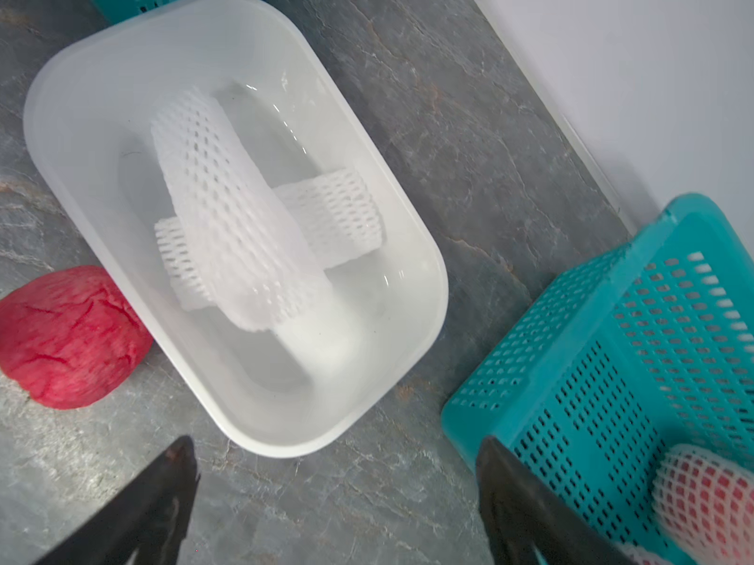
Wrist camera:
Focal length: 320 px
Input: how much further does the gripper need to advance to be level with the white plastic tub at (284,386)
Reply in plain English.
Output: The approach-axis offset between the TCP and the white plastic tub at (284,386) is 0.114 m.
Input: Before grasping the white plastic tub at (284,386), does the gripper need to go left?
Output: yes
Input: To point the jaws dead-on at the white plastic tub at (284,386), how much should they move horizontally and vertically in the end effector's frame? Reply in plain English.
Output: To line the gripper up with the white plastic tub at (284,386) in its own frame, it should move 0.037 m to the left and 0.087 m down.
